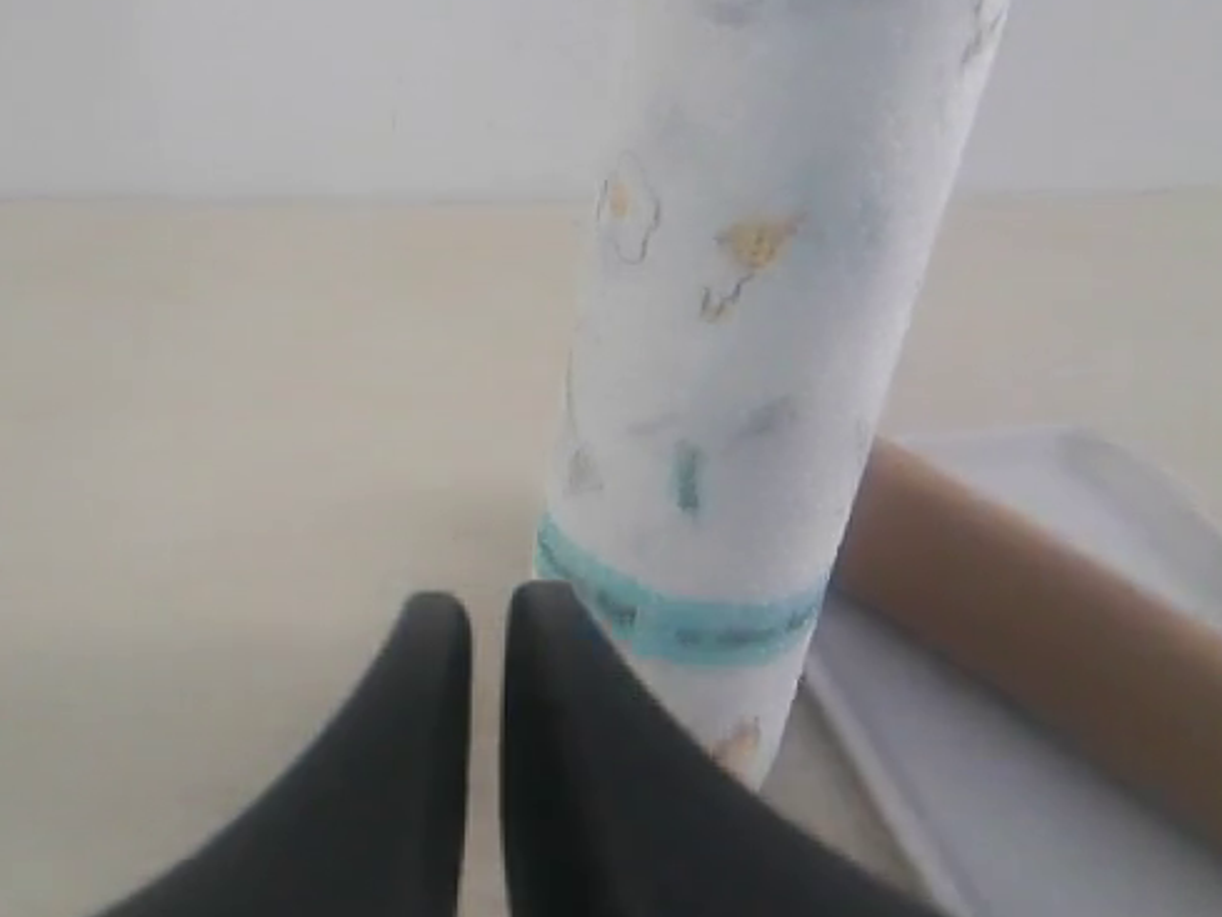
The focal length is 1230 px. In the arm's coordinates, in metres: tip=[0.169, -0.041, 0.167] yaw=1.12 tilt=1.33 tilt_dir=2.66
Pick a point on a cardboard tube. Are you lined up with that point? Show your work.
Cardboard tube: at (1150, 690)
Going straight down, the gripper lands: below the image
Gap right in the image ≈ 0.201 m
Gap up in the image ≈ 0.163 m
Image right, in the arm's axes = (cos(yaw), sin(yaw)) = (cos(1.12), sin(1.12)) = (0.436, 0.900)
Image up, in the arm's axes = (-sin(yaw), cos(yaw)) = (-0.900, 0.436)
Move = gap right * image right + gap up * image up = 0.201 * (0.436, 0.900) + 0.163 * (-0.900, 0.436) = (-0.059, 0.252) m
Target = tip + move = (0.169, -0.041) + (-0.059, 0.252) = (0.110, 0.211) m
Length of the move = sqrt((-0.059)^2 + 0.252^2) = 0.259 m
Lined up (within 0.02 m)? 0.259 >= 0.02, so no
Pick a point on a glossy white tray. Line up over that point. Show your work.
Glossy white tray: at (1010, 828)
Going straight down, the gripper lands: below the image
Gap right in the image ≈ 0.166 m
Gap up in the image ≈ 0.143 m
Image right, in the arm's axes = (cos(yaw), sin(yaw)) = (cos(1.12), sin(1.12)) = (0.436, 0.900)
Image up, in the arm's axes = (-sin(yaw), cos(yaw)) = (-0.900, 0.436)
Move = gap right * image right + gap up * image up = 0.166 * (0.436, 0.900) + 0.143 * (-0.900, 0.436) = (-0.056, 0.212) m
Target = tip + move = (0.169, -0.041) + (-0.056, 0.212) = (0.113, 0.171) m
Length of the move = sqrt((-0.056)^2 + 0.212^2) = 0.219 m
Lined up to begin with (within 0.02 m)? 0.219 >= 0.02, so no
